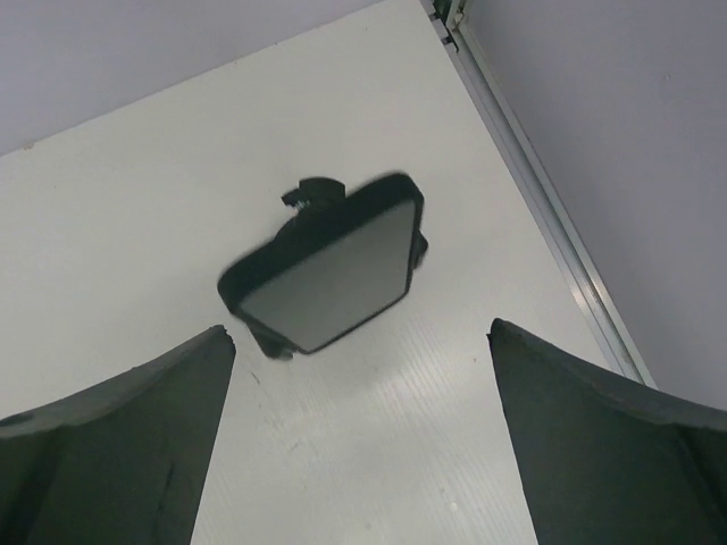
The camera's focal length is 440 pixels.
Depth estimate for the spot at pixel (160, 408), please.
About 9.7 centimeters.
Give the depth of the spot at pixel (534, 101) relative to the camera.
About 41.3 centimeters.
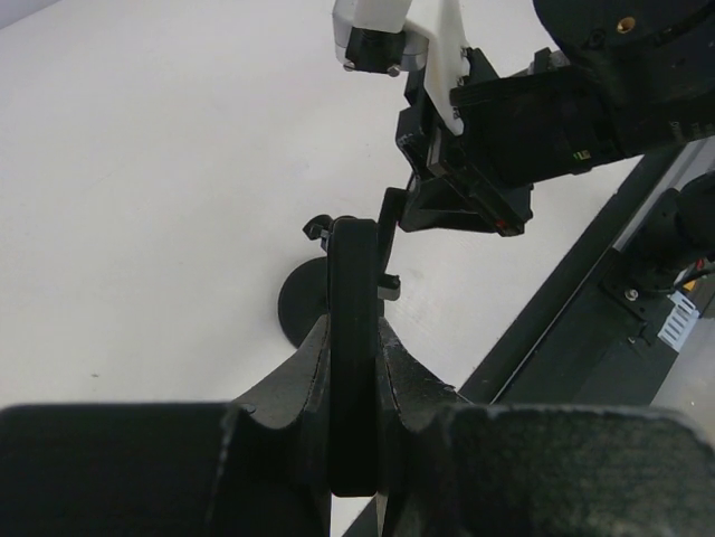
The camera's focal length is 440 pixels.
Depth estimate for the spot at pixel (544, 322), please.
About 50.4 centimeters.
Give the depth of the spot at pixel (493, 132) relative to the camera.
About 21.5 centimeters.
